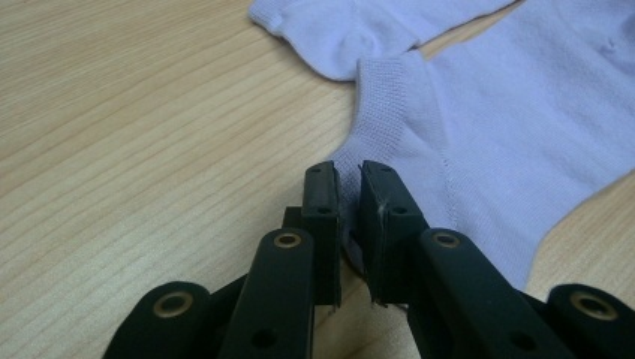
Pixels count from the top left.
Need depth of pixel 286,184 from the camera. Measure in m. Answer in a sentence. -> The camera is 0.116 metres from pixel 286,184.
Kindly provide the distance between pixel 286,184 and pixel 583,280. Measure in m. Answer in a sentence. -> My estimate is 0.101 metres.
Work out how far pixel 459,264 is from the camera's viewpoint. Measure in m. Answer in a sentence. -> The camera is 0.061 metres from pixel 459,264.
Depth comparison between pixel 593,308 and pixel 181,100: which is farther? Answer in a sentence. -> Pixel 181,100 lies farther out.
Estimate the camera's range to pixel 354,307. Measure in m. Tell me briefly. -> 0.097 metres, roughly.
